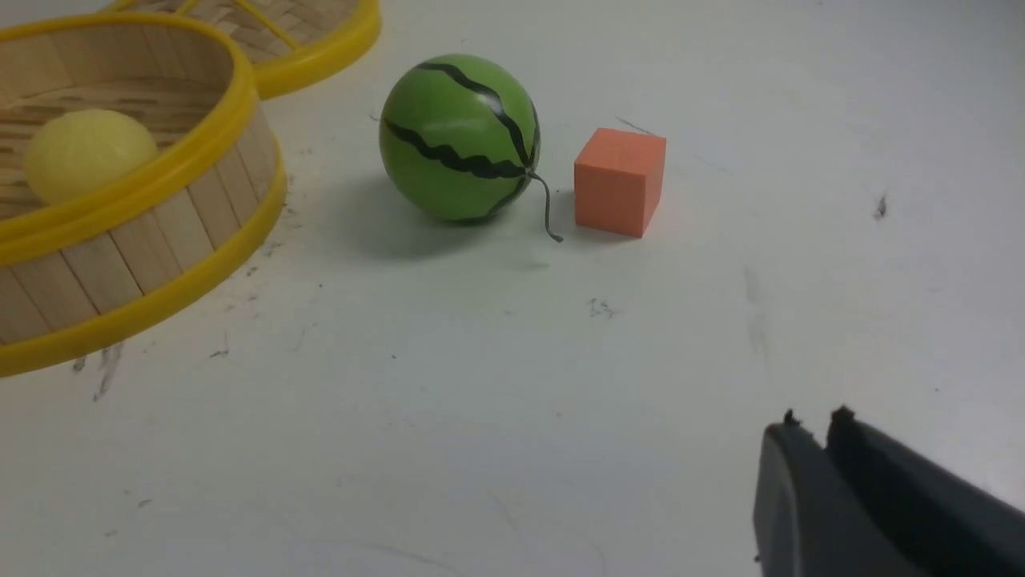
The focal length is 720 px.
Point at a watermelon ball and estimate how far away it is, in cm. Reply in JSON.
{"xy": [460, 131], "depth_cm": 31.7}
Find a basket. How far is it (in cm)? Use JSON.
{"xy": [115, 255], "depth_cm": 29.6}
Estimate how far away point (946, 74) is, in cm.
44.1
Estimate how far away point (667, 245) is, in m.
0.343
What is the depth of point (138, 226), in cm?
29.7
